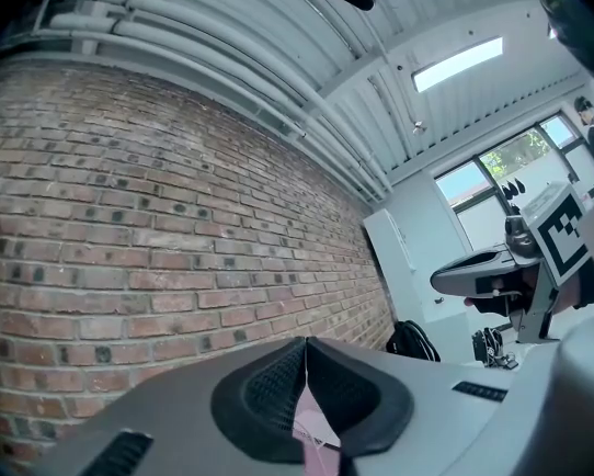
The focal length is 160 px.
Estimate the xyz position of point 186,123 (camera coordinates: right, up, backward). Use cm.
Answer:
(-54.1, 57.6, -65.6)

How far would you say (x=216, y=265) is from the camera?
492 millimetres

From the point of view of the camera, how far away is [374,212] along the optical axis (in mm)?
2647

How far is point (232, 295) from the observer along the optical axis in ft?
1.586

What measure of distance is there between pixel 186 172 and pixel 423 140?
303.0 cm

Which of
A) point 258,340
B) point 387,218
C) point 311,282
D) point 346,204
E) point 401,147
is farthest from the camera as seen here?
point 401,147

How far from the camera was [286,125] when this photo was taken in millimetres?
1302

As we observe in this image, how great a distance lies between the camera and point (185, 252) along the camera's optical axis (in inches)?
17.36

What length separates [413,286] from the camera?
4.098ft

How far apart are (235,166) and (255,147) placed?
1.013 ft

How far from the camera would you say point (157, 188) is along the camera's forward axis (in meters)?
0.451

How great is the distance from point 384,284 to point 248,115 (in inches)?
77.43

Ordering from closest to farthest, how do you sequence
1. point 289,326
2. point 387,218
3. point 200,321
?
point 200,321, point 289,326, point 387,218

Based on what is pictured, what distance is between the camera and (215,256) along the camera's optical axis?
50.5 centimetres

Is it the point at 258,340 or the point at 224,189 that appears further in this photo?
the point at 224,189

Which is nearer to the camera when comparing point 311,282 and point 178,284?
point 178,284

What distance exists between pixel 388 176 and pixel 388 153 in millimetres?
477

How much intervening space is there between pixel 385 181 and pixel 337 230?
148.8 centimetres

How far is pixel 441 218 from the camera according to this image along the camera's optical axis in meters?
1.955

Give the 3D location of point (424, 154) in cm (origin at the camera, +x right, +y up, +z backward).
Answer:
(206.7, 143.3, -217.7)

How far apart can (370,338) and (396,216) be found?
2083 millimetres

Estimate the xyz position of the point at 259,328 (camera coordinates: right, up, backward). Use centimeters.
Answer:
(-12.6, -29.4, -48.7)

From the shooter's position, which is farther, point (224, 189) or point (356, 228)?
point (356, 228)
